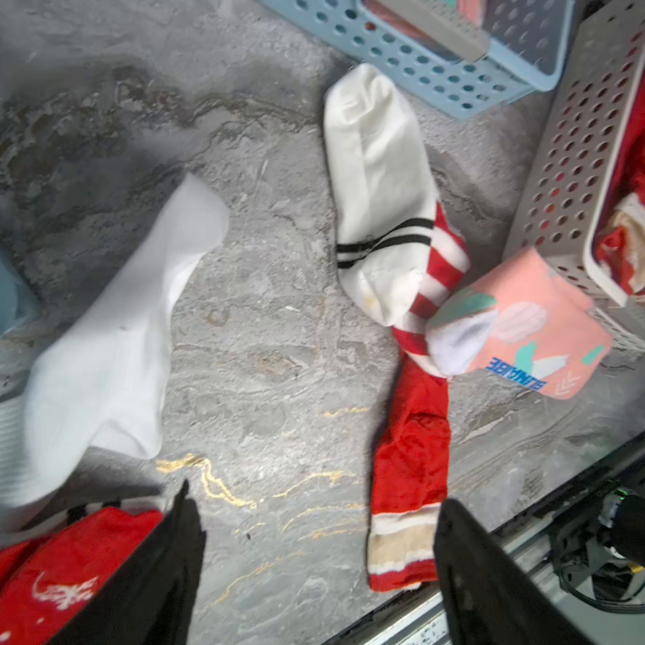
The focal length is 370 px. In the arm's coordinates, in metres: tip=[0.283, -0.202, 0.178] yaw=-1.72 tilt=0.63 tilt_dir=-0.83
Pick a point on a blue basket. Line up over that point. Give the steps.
Blue basket: at (521, 67)
Spot straight below the gripper: (217, 395)
Error right in the picture ~ 0.176 m
Error up in the picture ~ 0.198 m
Picture right, in the arm's axes = (cos(yaw), sin(yaw)) = (cos(-1.72), sin(-1.72)) = (-0.149, -0.989)
Picture up, in the arm's axes = (-sin(yaw), cos(yaw)) = (0.989, -0.149)
Move = error right * picture right + error up * picture up = 0.176 * (-0.149, -0.989) + 0.198 * (0.989, -0.149) = (0.170, -0.204) m
Goal = tip + move = (0.283, -0.202) + (0.170, -0.204) = (0.453, -0.406) m
Distance to move = sqrt(0.170**2 + (-0.204)**2) = 0.266 m
Already lined up (within 0.02 m)? 0.266 >= 0.02, so no
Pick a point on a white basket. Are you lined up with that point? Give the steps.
White basket: at (569, 182)
Spot straight below the gripper: (217, 395)
Error right in the picture ~ 0.280 m
Error up in the picture ~ 0.153 m
Picture right, in the arm's axes = (cos(yaw), sin(yaw)) = (cos(-1.72), sin(-1.72)) = (-0.149, -0.989)
Picture up, in the arm's axes = (-sin(yaw), cos(yaw)) = (0.989, -0.149)
Move = error right * picture right + error up * picture up = 0.280 * (-0.149, -0.989) + 0.153 * (0.989, -0.149) = (0.110, -0.300) m
Goal = tip + move = (0.283, -0.202) + (0.110, -0.300) = (0.393, -0.502) m
Distance to move = sqrt(0.110**2 + (-0.300)**2) = 0.320 m
Lined up (within 0.02 m)? 0.320 >= 0.02, so no
